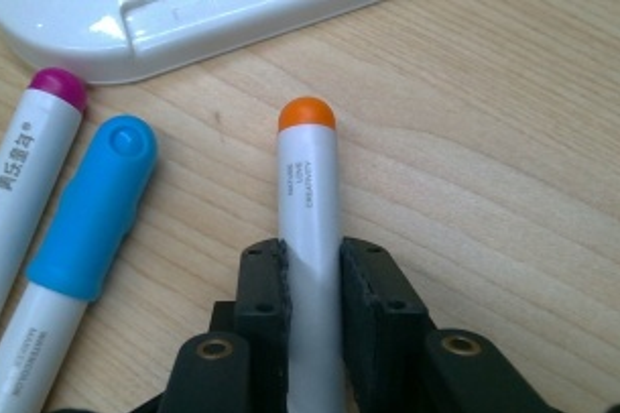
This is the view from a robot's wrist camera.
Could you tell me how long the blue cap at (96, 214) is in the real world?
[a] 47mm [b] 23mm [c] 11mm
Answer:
a
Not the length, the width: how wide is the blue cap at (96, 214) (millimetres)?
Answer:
17mm
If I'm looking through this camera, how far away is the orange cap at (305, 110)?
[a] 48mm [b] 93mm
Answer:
b
